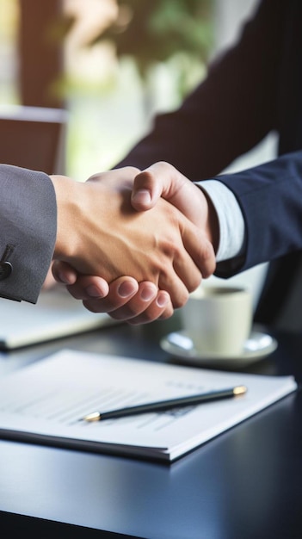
Which is the longer object end to end, the white saucer at <196, 356> or the black pen at <167, 405>?
the black pen
Give the depth of the black pen at <167, 405> relative to the camera. Measure in cm.
115 centimeters
Teleop here, how wide is the white coffee cup at <218, 319> so I can set the jaws? Measure in cm.
8 centimeters
please estimate depth for the white coffee cup at <218, 319>
Measure in cm.
137 centimeters
What's the depth of the white saucer at <196, 356> in this frame? Measure in cm.
133 centimeters
